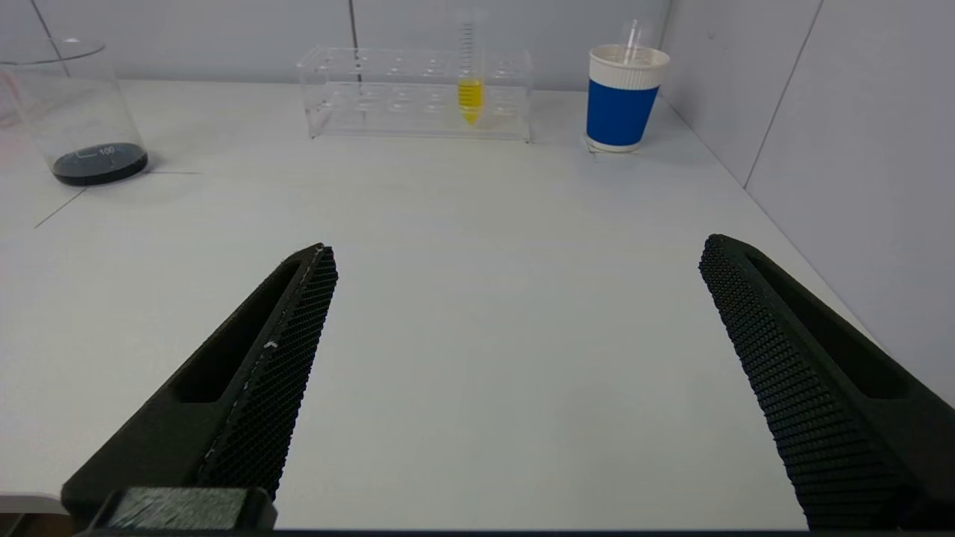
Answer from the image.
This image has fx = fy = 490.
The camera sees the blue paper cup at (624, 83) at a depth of 45 centimeters.
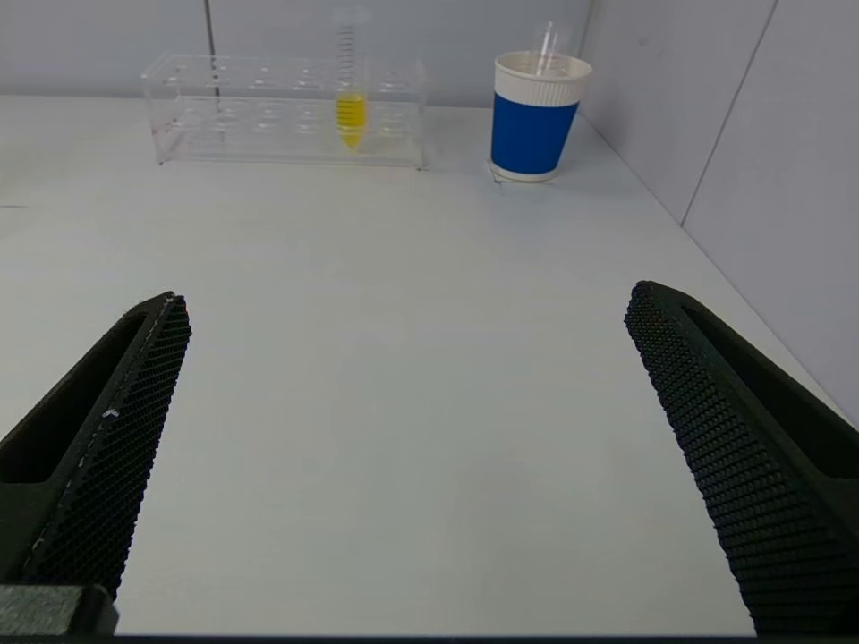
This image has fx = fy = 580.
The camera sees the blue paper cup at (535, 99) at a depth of 45 centimeters.
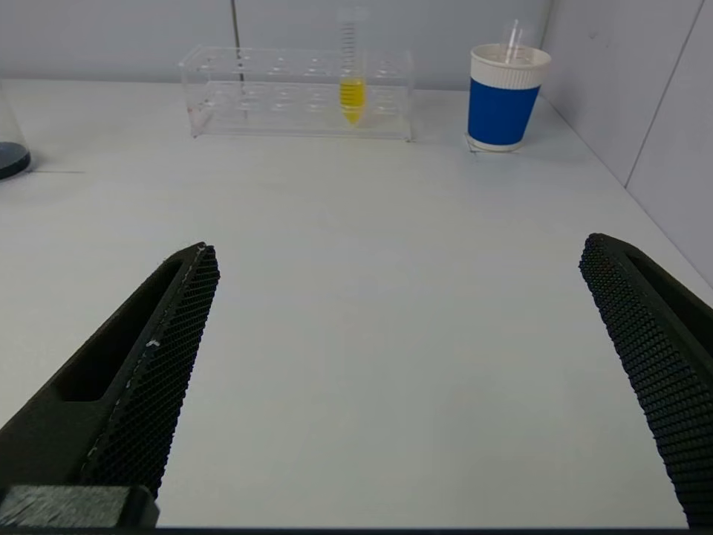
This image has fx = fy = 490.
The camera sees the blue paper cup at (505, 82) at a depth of 45 centimeters.
